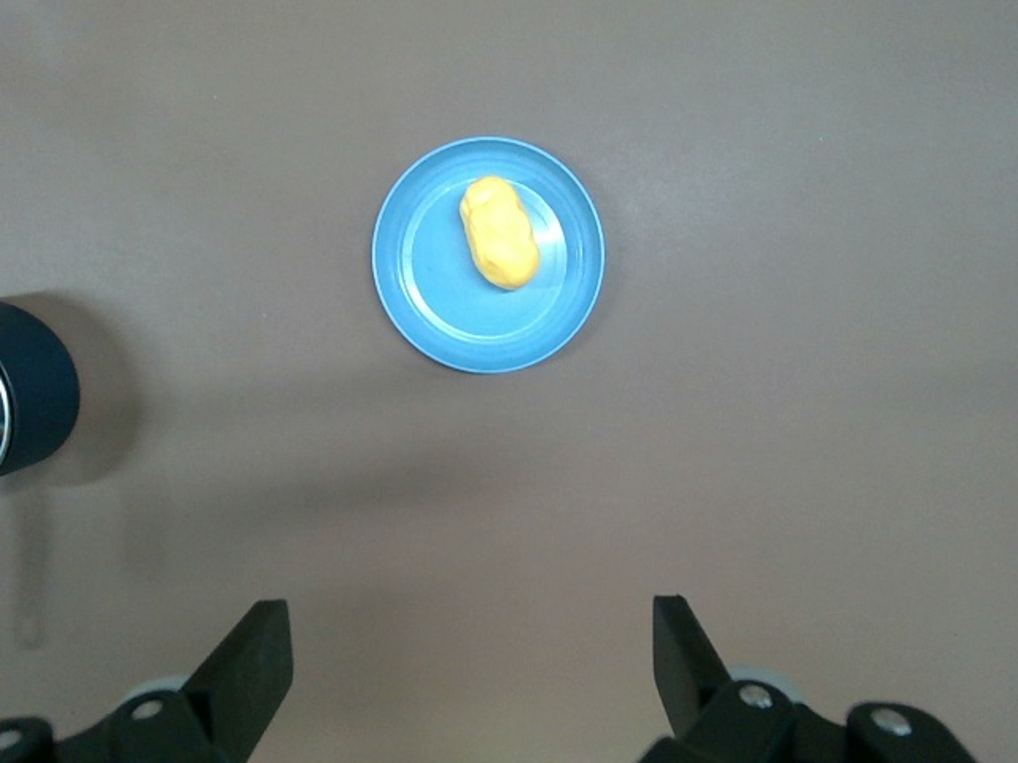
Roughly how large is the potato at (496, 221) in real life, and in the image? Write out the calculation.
True size ≈ 9.4 cm
Edge pixels: (484, 176), (515, 288)
Size in the image = √((515 − 484)² + (288 − 176)²) = 116 px
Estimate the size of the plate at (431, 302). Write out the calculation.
True size ≈ 19.9 cm
Edge pixels: (488, 139), (488, 372)
Size in the image = 372 − 139 = 233 px
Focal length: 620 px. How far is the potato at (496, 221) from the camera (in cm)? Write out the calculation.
Depth = focal length × true size / size in the image = 620 × 9.4 / 116 = 50.2 cm
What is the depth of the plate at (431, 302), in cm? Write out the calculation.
Depth = focal length × true size / size in the image = 620 × 19.9 / 233 = 53.0 cm
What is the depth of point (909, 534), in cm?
58.2
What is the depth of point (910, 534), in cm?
58.2
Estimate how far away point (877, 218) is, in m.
0.536
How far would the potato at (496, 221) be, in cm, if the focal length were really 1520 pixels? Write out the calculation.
Depth = focal length × true size / size in the image = 1520 × 9.4 / 116 = 123.2 cm
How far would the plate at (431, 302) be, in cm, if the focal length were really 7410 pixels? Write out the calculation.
Depth = focal length × true size / size in the image = 7410 × 19.9 / 233 = 632.9 cm
